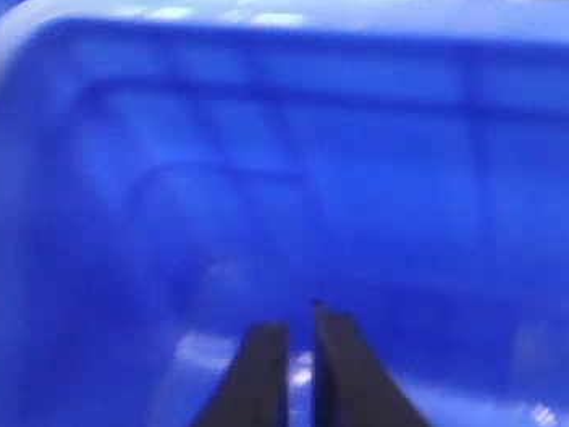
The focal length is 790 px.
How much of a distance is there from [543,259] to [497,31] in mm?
112

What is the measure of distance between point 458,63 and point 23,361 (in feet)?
0.525

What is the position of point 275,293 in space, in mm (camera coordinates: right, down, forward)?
(-4, 34, 341)

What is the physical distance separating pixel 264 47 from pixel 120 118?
0.243 ft

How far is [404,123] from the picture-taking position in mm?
230

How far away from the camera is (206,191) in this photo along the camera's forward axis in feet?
0.999

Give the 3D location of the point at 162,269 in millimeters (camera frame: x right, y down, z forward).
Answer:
(-50, 22, 325)

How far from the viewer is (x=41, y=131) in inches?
9.63

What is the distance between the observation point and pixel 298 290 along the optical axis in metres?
0.339

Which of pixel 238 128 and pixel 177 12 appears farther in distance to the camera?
pixel 238 128

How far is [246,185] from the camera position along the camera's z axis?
29.0 centimetres

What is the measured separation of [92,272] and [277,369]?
195 millimetres

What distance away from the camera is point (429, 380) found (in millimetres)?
307

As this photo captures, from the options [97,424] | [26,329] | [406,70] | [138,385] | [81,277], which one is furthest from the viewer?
[138,385]

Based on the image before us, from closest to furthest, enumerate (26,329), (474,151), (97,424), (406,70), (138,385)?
(406,70), (474,151), (26,329), (97,424), (138,385)

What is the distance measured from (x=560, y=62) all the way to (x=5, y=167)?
15.6 cm

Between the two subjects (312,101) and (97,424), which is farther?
(97,424)

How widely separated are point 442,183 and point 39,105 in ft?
0.420

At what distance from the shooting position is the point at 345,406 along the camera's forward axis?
0.290ft

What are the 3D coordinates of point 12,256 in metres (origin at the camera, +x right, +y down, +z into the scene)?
(-0.082, 0.013, 0.241)

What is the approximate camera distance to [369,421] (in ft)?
0.283

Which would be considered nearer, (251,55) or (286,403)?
(286,403)

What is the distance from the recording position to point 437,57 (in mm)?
201
